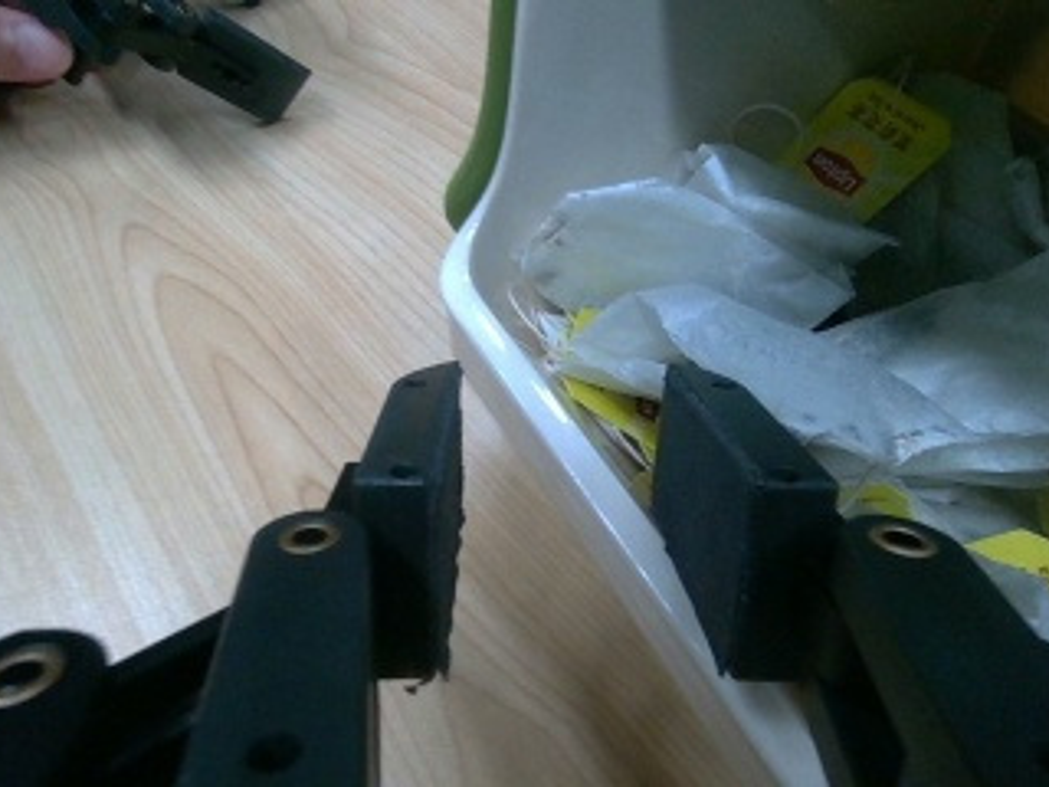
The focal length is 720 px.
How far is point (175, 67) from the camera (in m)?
0.231
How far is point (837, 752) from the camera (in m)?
0.066
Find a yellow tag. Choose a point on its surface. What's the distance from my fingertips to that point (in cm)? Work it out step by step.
Where the fingertips would meet: pixel (546, 434), depth ≈ 11.2 cm
Yellow tag: pixel (876, 139), depth ≈ 14.7 cm
Forward = object depth - fingertip depth = 14.7 - 11.2 = 3.5 cm
Right of the fingertips ≈ 7.1 cm
Down from the fingertips ≈ -5.9 cm
Distance = √(forward² + right² + down²) = √(3.5² + 7.1² + (-5.9)²) = 9.9 cm
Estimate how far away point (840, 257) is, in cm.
13.6
